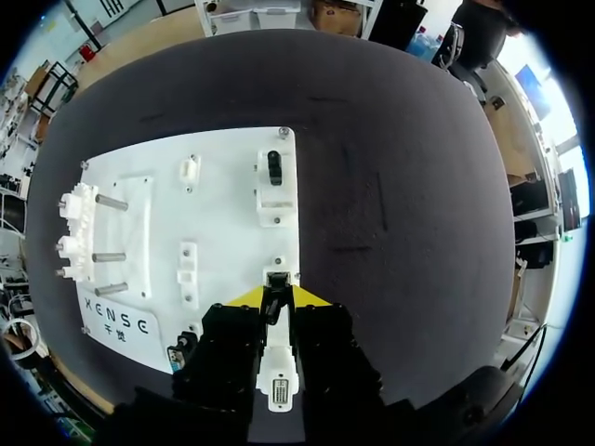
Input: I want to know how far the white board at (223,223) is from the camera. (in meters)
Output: 0.157
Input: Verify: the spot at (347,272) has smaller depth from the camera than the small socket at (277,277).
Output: no
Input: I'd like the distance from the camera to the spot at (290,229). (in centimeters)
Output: 15.7
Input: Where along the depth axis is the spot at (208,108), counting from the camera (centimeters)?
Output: 18.0
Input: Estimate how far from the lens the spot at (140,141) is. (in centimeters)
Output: 17.2
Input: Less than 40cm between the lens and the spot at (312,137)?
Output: yes
